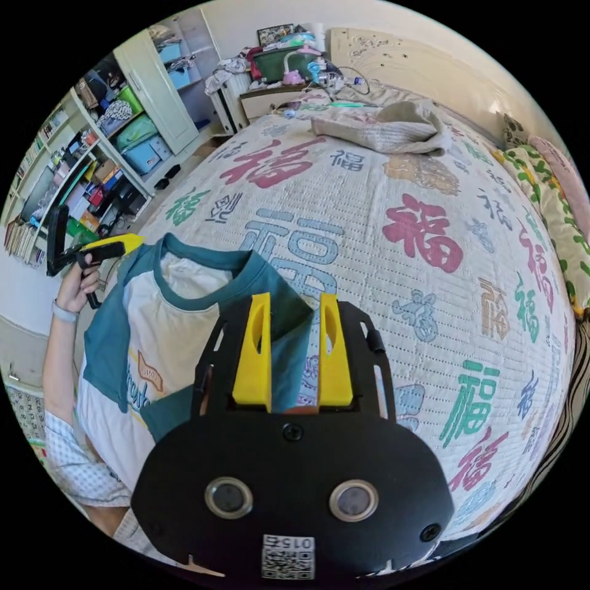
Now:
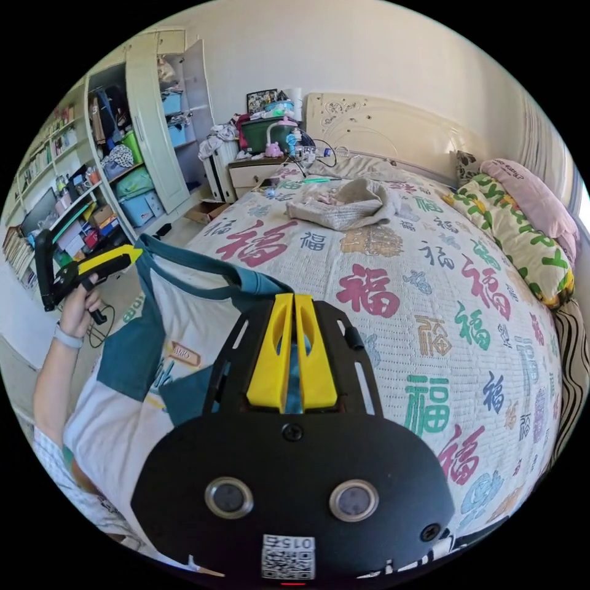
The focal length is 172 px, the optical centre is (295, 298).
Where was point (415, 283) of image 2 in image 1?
[478, 234]
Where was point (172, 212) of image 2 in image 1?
[180, 153]
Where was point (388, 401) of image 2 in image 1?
[437, 392]
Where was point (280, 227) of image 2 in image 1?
[303, 145]
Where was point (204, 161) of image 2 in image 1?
[212, 96]
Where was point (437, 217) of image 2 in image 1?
[489, 169]
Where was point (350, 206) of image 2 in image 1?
[395, 125]
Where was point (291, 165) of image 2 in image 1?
[315, 90]
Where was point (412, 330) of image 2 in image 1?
[475, 297]
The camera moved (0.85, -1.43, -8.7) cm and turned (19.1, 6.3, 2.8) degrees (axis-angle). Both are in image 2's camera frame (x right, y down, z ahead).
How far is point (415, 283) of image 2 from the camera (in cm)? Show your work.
In image 1: (478, 234)
Lens distortion: too large to triangulate
Depth by eye ≈ 29.8 cm
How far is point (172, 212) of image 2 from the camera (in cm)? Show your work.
In image 1: (180, 153)
Lens distortion: too large to triangulate
Depth by eye ≈ 143.6 cm
